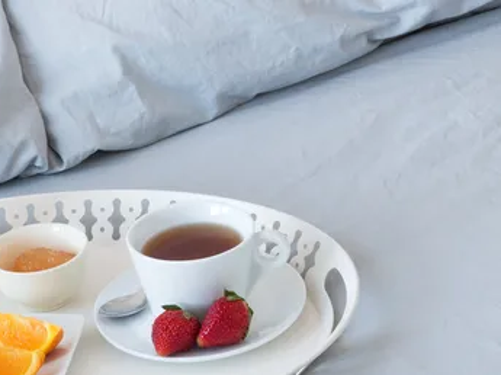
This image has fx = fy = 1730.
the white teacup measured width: 0.1 m
